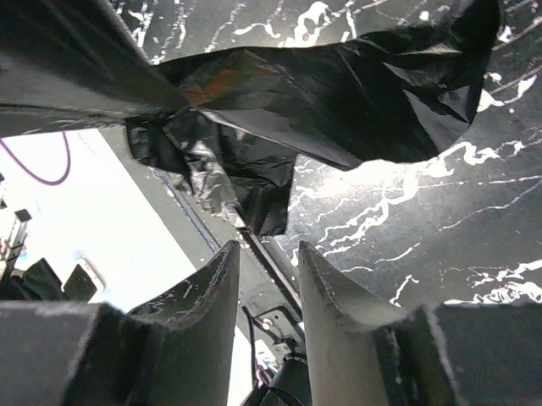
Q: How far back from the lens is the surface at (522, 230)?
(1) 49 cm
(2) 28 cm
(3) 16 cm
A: 2
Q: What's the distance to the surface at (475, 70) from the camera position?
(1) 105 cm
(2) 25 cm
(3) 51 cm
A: 2
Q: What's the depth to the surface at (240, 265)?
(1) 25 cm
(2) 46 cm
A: 2
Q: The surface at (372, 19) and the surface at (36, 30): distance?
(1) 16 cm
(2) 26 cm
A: 2
